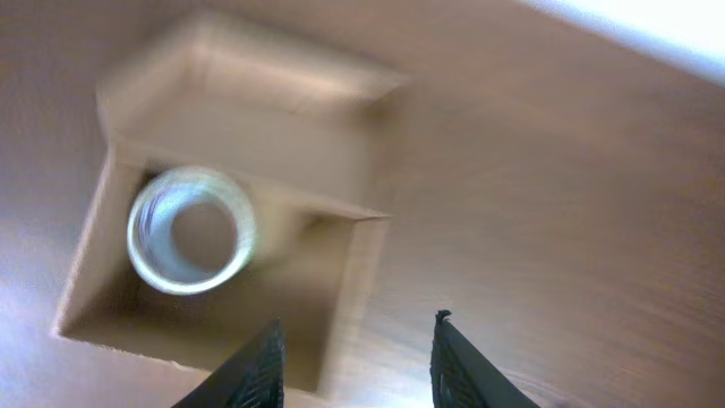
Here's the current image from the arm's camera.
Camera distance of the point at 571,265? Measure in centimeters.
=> approximately 40.1 cm
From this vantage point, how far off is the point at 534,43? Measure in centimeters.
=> approximately 41.3 cm
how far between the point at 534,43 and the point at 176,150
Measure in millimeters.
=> approximately 390 mm
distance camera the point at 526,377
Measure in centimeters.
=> approximately 38.7 cm
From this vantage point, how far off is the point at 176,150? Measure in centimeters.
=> approximately 28.6 cm
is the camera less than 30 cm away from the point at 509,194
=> no
